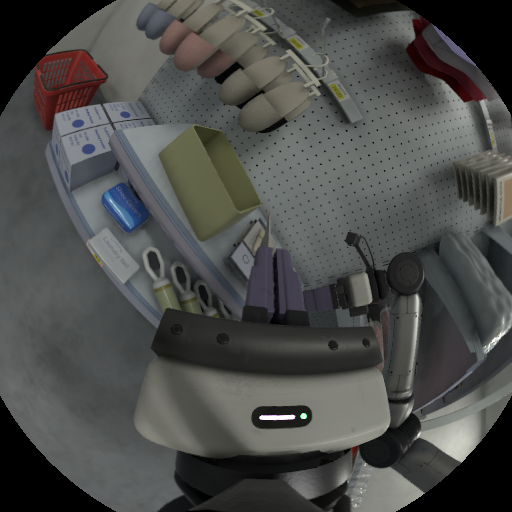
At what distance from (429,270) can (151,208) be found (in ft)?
2.244

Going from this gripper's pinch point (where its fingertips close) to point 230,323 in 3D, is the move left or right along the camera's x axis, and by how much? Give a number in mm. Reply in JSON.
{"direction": "left", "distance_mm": 20}

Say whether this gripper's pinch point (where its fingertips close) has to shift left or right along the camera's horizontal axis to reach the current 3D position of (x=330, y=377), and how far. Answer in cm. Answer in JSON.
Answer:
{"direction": "right", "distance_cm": 1.7}

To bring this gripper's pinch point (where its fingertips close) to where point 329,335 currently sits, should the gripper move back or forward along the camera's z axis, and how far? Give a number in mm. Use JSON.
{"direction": "back", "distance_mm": 68}

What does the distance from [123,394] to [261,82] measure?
0.875 metres

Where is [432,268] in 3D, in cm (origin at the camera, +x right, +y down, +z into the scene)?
(50.3, 3.6, 31.9)

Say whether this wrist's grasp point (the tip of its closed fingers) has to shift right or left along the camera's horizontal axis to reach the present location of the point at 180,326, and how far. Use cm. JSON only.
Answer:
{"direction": "left", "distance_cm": 3.8}

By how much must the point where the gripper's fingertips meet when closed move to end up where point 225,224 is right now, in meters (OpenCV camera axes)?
(-0.059, -0.060, 0.148)

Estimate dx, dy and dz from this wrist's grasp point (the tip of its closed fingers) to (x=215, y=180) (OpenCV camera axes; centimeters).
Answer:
(-7.2, -12.4, 11.5)

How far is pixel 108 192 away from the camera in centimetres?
32.1

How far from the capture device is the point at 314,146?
0.356 metres

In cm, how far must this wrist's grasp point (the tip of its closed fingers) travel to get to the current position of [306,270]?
48.8

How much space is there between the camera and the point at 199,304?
0.516 m

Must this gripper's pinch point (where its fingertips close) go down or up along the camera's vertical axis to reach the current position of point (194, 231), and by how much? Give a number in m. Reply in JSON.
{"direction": "up", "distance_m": 0.052}

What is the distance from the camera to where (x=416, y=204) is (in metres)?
0.325

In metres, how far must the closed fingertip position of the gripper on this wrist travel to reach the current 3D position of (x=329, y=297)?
0.180

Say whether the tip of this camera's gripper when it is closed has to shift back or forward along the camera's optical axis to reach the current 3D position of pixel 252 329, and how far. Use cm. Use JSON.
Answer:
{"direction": "back", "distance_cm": 6.8}

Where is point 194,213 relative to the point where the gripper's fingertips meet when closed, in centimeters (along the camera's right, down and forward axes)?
(-11.4, -8.1, 15.0)

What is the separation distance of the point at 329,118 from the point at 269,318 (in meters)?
0.449

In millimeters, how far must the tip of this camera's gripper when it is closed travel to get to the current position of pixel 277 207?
393
